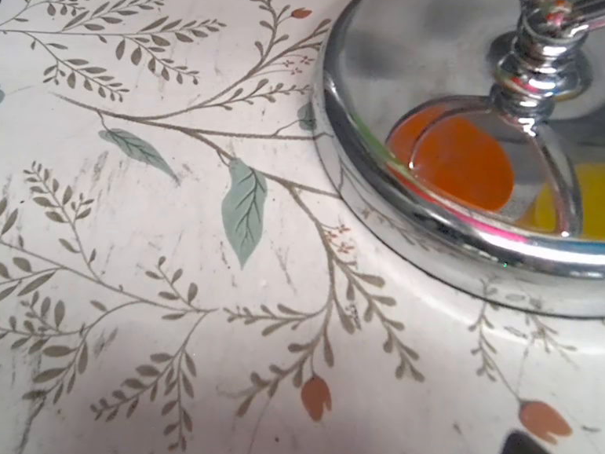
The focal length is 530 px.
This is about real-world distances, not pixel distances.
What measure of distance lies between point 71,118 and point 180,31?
6.3 cm

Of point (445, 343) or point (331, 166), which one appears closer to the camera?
point (445, 343)

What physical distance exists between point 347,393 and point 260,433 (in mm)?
26

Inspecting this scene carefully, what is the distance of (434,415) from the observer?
0.150 metres

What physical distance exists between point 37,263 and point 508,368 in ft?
0.475

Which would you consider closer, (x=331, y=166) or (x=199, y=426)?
(x=199, y=426)

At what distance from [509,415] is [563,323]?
3.0cm

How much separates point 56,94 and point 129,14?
0.054 meters

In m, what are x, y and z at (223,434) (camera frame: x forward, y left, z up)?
(0.145, 0.022, -0.051)

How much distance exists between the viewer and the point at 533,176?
0.163m

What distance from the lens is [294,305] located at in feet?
0.534

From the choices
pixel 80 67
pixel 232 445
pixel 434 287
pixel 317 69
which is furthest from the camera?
pixel 80 67

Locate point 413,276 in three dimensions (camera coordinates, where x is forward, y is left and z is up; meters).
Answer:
(0.168, -0.032, -0.013)

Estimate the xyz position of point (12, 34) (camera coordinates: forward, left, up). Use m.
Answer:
(0.227, 0.138, 0.085)

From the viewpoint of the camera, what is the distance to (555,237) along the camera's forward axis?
15.2cm

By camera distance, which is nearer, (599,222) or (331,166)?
(599,222)

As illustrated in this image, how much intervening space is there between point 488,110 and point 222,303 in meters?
0.101

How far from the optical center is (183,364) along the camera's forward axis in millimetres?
153

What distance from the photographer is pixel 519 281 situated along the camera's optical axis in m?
0.156

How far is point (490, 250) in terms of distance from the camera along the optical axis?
0.153 m

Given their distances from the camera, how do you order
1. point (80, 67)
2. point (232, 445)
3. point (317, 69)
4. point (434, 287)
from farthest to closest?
point (80, 67) → point (317, 69) → point (434, 287) → point (232, 445)

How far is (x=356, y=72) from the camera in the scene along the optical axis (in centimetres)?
18.0

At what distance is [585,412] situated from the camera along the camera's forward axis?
152 mm
